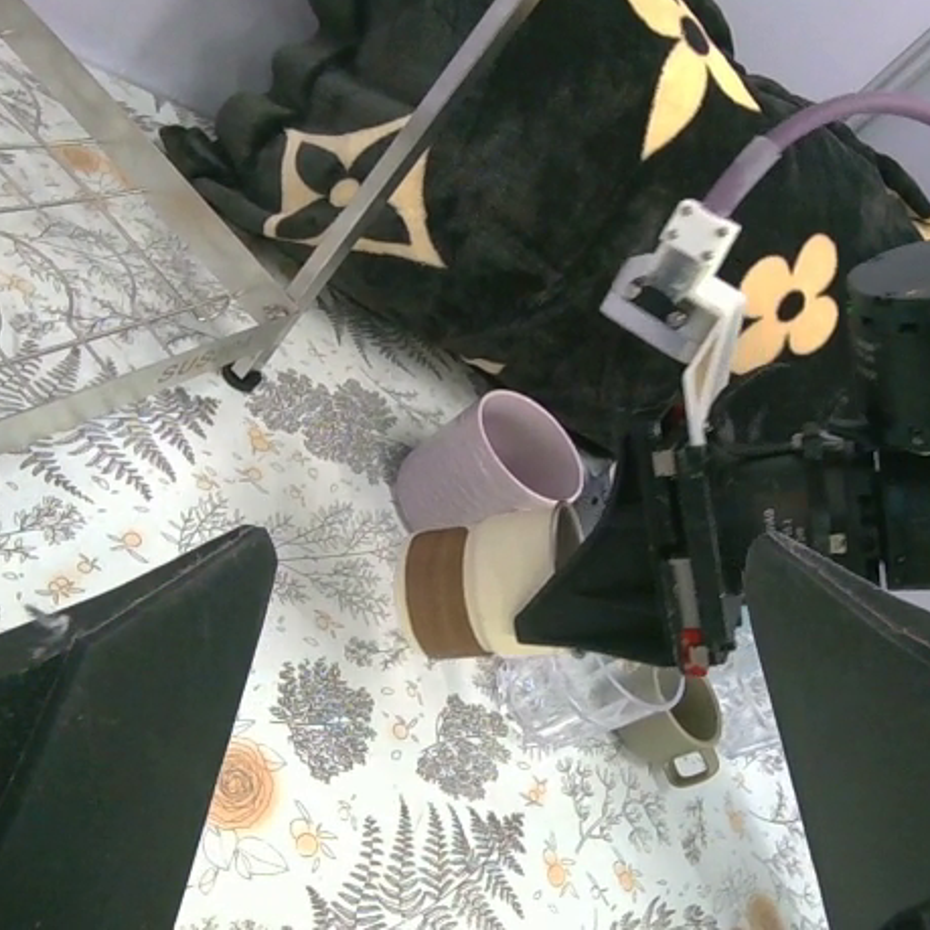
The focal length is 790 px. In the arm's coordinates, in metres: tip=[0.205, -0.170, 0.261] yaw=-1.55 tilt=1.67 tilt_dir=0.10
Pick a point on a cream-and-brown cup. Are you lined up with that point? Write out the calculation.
Cream-and-brown cup: pixel (462, 586)
Spot straight below the gripper: (49, 904)
Gap right in the picture ≈ 0.099 m
Gap up in the picture ≈ 0.129 m
Picture right, in the arm's axes = (cos(yaw), sin(yaw)) = (cos(-1.55), sin(-1.55)) = (0.021, -1.000)
Picture up, in the arm's axes = (-sin(yaw), cos(yaw)) = (1.000, 0.021)
Move = gap right × picture right + gap up × picture up = 0.099 × (0.021, -1.000) + 0.129 × (1.000, 0.021) = (0.131, -0.096) m
Goal = tip + move = (0.205, -0.170) + (0.131, -0.096) = (0.336, -0.266) m
Distance to move = √(0.131² + (-0.096)²) = 0.162 m
Lined up (within 0.02 m)? 0.162 ≥ 0.02, so no
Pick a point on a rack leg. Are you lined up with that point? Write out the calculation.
Rack leg: pixel (381, 179)
Spot straight below the gripper: (49, 904)
Gap right in the picture ≈ -0.014 m (measured in the arm's xy plane; from this camera angle, the point appears right of the landing spot)
Gap up in the picture ≈ 0.295 m
Picture right, in the arm's axes = (cos(yaw), sin(yaw)) = (cos(-1.55), sin(-1.55)) = (0.021, -1.000)
Picture up, in the arm's axes = (-sin(yaw), cos(yaw)) = (1.000, 0.021)
Move = gap right × picture right + gap up × picture up = -0.014 × (0.021, -1.000) + 0.295 × (1.000, 0.021) = (0.295, 0.020) m
Goal = tip + move = (0.205, -0.170) + (0.295, 0.020) = (0.500, -0.150) m
Distance to move = √(0.295² + 0.020²) = 0.296 m
Lined up (within 0.02 m)? 0.296 ≥ 0.02, so no
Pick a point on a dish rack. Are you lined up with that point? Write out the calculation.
Dish rack: pixel (53, 280)
Spot straight below the gripper: (49, 904)
Gap right in the picture ≈ -0.123 m
Gap up in the picture ≈ 0.294 m
Picture right, in the arm's axes = (cos(yaw), sin(yaw)) = (cos(-1.55), sin(-1.55)) = (0.021, -1.000)
Picture up, in the arm's axes = (-sin(yaw), cos(yaw)) = (1.000, 0.021)
Move = gap right × picture right + gap up × picture up = -0.123 × (0.021, -1.000) + 0.294 × (1.000, 0.021) = (0.291, 0.129) m
Goal = tip + move = (0.205, -0.170) + (0.291, 0.129) = (0.496, -0.041) m
Distance to move = √(0.291² + 0.129²) = 0.318 m
Lined up (within 0.02 m)? 0.318 ≥ 0.02, so no
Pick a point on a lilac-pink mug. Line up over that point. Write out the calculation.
Lilac-pink mug: pixel (535, 469)
Spot straight below the gripper: (49, 904)
Gap right in the picture ≈ 0.191 m
Gap up in the picture ≈ 0.309 m
Picture right, in the arm's axes = (cos(yaw), sin(yaw)) = (cos(-1.55), sin(-1.55)) = (0.021, -1.000)
Picture up, in the arm's axes = (-sin(yaw), cos(yaw)) = (1.000, 0.021)
Move = gap right × picture right + gap up × picture up = 0.191 × (0.021, -1.000) + 0.309 × (1.000, 0.021) = (0.313, -0.185) m
Goal = tip + move = (0.205, -0.170) + (0.313, -0.185) = (0.518, -0.355) m
Distance to move = √(0.313² + (-0.185)²) = 0.364 m
Lined up already (within 0.02 m)? 0.364 ≥ 0.02, so no
